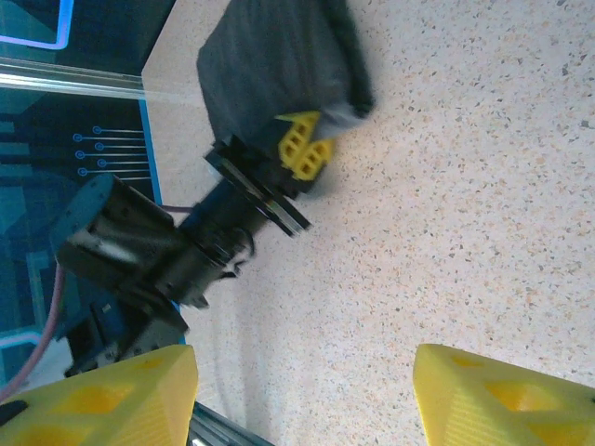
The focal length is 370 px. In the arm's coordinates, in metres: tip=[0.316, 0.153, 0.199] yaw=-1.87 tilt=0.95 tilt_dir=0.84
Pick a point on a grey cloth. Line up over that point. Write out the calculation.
Grey cloth: pixel (275, 58)
Where the gripper would land: (560, 261)
Gap right in the image ≈ -0.223 m
Gap up in the image ≈ 0.164 m
Image right, in the arm's axes = (cos(yaw), sin(yaw)) = (cos(-1.87), sin(-1.87)) = (-0.295, -0.956)
Image up, in the arm's axes = (-sin(yaw), cos(yaw)) = (0.956, -0.295)
Move = gap right × image right + gap up × image up = -0.223 × (-0.295, -0.956) + 0.164 × (0.956, -0.295) = (0.223, 0.165) m
New position = tip + move = (0.316, 0.153) + (0.223, 0.165) = (0.539, 0.318) m
Length of the move = √(0.223² + 0.165²) = 0.277 m
Lined up before the move (within 0.02 m)? 0.277 ≥ 0.02, so no
